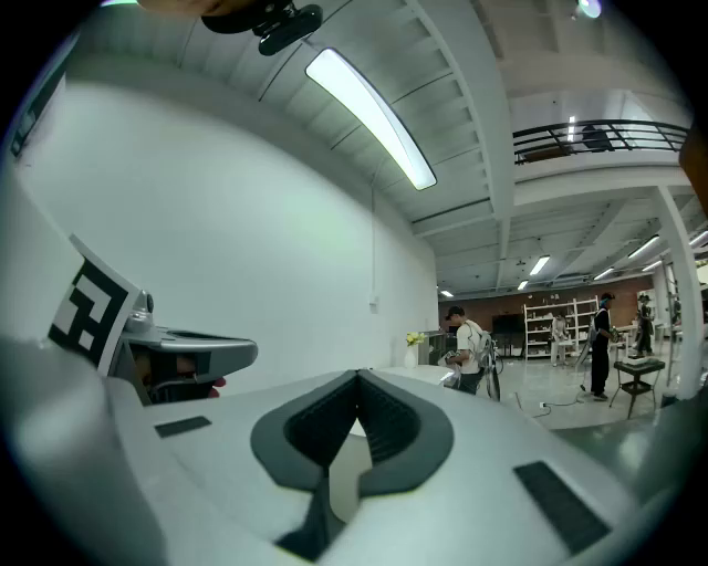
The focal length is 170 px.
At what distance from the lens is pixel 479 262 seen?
10.699 feet

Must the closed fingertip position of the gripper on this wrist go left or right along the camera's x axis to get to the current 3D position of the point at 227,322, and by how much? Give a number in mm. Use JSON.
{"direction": "left", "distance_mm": 544}

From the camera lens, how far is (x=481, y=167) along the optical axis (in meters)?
1.222

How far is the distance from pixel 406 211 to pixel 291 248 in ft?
5.794

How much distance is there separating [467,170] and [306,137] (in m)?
1.529

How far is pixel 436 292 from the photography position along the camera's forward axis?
113.37 inches

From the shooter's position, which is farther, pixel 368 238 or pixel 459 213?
pixel 459 213

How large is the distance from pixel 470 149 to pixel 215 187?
1914 mm

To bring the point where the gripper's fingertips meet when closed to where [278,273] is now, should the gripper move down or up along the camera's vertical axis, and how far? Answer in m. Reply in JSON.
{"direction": "up", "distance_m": 0.110}

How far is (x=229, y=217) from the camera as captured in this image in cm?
63.6

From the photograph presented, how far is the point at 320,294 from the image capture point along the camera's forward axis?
0.993m

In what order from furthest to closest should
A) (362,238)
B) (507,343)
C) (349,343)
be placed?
(507,343)
(362,238)
(349,343)

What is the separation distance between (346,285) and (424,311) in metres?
1.577

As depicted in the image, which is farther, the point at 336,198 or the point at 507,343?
the point at 507,343

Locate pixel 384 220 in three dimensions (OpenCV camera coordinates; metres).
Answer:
(0.300, -0.688, 1.708)

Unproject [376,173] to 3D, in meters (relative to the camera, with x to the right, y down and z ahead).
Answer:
(0.200, -1.103, 1.460)

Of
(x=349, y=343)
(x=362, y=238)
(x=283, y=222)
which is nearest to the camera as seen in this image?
(x=283, y=222)

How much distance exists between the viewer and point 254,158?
0.725 m

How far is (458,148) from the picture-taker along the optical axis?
110.0 cm

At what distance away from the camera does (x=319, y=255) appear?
102.0 cm

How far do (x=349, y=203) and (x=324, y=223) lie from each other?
366 mm

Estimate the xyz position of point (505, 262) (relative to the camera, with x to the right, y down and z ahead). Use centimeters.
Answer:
(348.8, -52.0, 313.9)

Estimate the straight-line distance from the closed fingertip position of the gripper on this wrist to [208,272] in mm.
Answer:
767

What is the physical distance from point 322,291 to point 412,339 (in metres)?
0.876

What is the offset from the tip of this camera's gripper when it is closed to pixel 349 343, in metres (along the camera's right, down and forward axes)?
(-0.044, 0.355, 1.015)

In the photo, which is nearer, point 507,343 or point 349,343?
point 349,343

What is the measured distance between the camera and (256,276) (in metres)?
0.721
